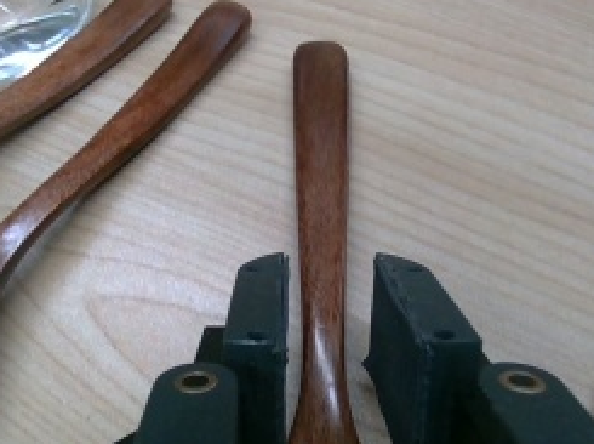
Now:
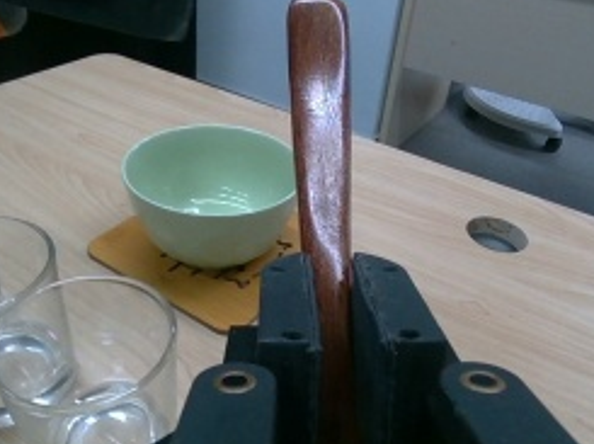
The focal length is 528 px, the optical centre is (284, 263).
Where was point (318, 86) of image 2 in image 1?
moved
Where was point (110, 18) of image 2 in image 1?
moved
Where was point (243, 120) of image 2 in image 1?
out of view
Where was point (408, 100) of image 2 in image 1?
out of view
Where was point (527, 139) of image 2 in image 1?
out of view
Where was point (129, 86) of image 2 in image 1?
out of view
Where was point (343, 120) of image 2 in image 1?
moved
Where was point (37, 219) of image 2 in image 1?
out of view
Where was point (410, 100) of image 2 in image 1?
out of view
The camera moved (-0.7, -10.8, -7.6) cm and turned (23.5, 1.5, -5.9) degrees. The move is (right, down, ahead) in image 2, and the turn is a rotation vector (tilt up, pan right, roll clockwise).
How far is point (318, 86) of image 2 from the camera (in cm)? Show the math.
In image 1: it moved, so can't triangulate
Estimated depth ≈ 11.8 cm
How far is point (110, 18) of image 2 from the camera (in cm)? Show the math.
In image 1: it moved, so can't triangulate
Estimated depth ≈ 11.3 cm
